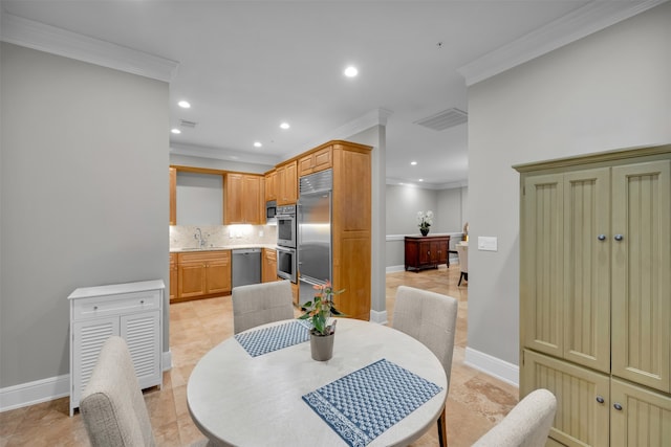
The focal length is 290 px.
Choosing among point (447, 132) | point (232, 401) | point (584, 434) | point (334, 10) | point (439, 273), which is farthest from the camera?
point (439, 273)

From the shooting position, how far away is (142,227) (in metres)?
2.70

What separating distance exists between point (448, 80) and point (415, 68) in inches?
18.1

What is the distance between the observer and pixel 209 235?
19.6ft

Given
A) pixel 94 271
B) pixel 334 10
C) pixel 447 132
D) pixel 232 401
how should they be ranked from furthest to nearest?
pixel 447 132, pixel 94 271, pixel 334 10, pixel 232 401

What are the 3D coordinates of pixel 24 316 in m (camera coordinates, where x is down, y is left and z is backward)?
(0.73, 2.45, -2.26)

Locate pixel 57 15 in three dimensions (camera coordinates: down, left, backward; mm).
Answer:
(-1552, 2071, -2135)

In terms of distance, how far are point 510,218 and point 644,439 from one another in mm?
1570

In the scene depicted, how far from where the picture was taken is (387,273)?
321 inches

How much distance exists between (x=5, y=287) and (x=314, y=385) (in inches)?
105

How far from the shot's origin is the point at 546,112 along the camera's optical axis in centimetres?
232

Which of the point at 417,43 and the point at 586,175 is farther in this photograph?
the point at 417,43

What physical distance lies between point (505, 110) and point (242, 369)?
9.41ft

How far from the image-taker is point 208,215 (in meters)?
5.94

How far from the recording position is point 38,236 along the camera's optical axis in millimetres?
2307

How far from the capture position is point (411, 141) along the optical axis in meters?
5.31

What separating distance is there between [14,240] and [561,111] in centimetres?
437

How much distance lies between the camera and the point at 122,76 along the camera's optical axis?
2.61m

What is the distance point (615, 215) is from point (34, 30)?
4201 mm

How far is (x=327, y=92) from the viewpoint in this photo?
11.0 feet

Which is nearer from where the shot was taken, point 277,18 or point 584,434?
point 584,434

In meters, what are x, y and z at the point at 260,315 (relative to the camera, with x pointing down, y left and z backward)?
(0.65, 0.52, -2.01)

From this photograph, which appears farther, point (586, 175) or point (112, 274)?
point (112, 274)
